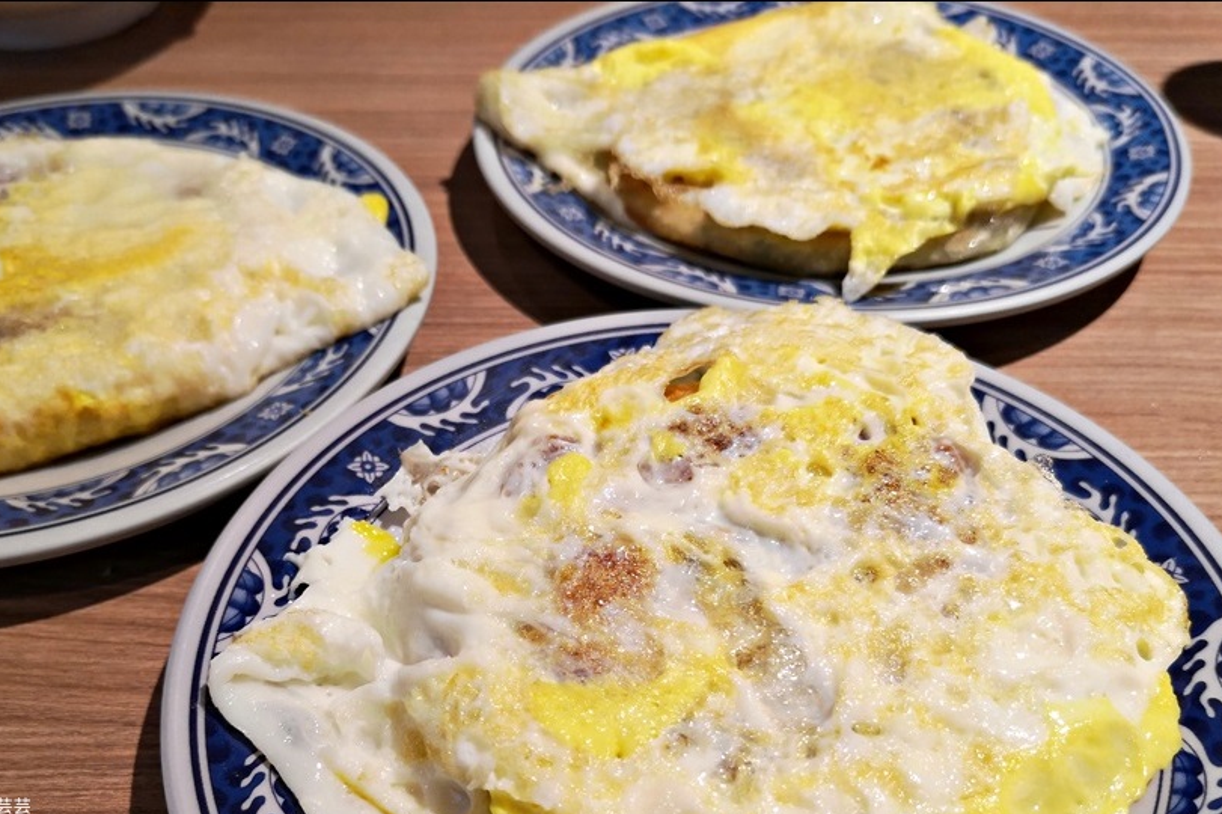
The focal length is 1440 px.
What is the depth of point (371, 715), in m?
0.240
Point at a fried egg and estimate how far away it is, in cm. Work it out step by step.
Position in the image: (711, 664)
Opposite edges: (262, 749), (1167, 579)
Apparent span = √((1167 − 262)² + (749 − 579)²) = 921 px
True span ≈ 15.0 cm
Depth = focal length × true span ÷ apparent span = 1440 × 15.0 ÷ 921 = 23.5 cm
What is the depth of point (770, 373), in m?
0.269
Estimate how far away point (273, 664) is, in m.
0.245
